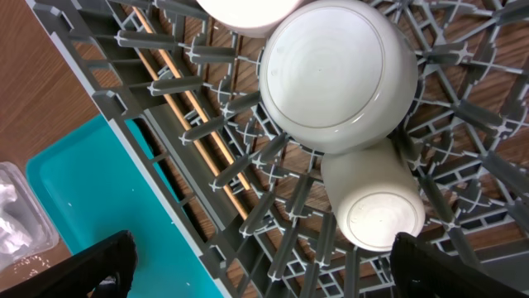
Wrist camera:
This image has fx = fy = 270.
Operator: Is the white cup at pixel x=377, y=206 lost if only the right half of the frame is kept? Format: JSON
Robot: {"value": "no"}
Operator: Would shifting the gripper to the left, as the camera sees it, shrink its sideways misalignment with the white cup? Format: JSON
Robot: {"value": "no"}
